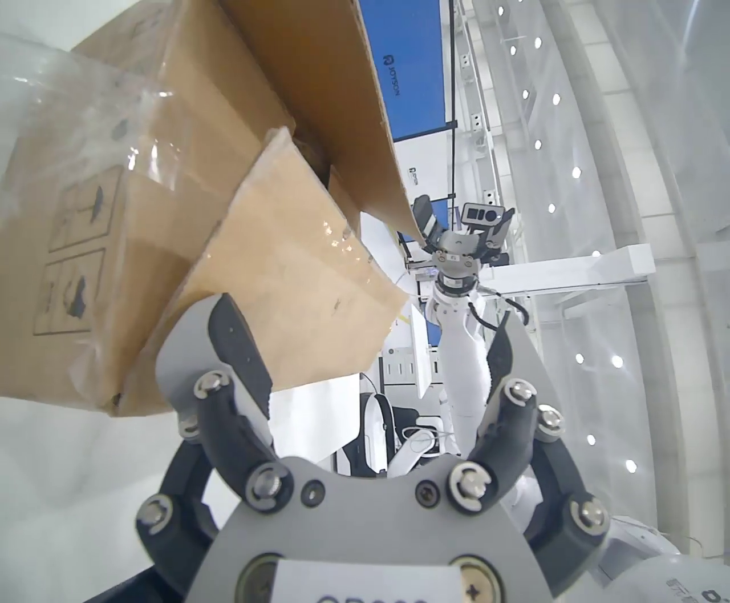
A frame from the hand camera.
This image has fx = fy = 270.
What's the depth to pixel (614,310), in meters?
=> The camera is 4.527 meters from pixel (614,310).
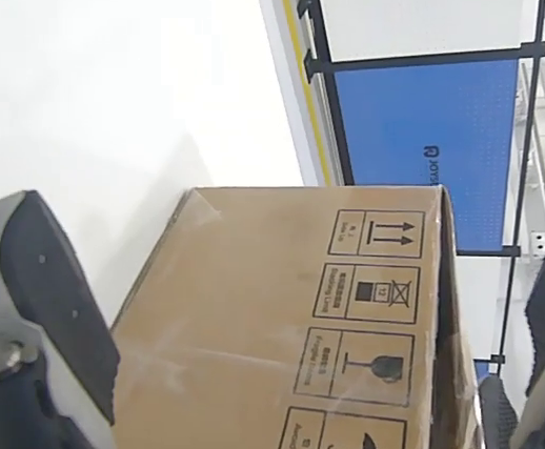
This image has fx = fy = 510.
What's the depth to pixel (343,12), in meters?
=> The camera is 2.293 meters from pixel (343,12).
